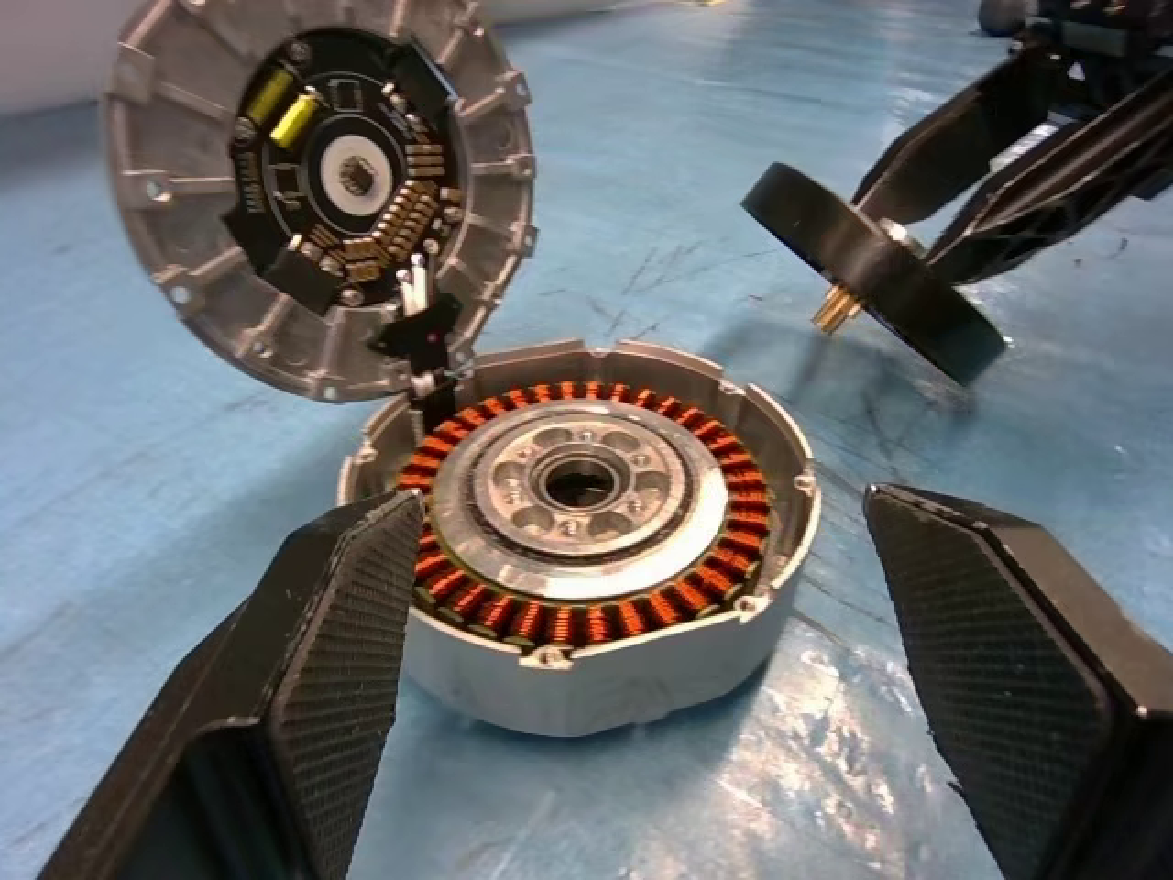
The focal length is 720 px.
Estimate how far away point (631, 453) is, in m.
0.149
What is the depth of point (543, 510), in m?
0.136
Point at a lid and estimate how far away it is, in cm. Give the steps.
Position in the image: (323, 156)
Opposite edges: (118, 200), (532, 200)
Size in pixels = 532 - 118 = 414 px
Physical size ≈ 7.8 cm
Distance from the camera = focal length · physical size / size in pixels = 720 · 7.8 / 414 = 13.6 cm
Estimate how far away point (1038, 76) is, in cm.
19.0
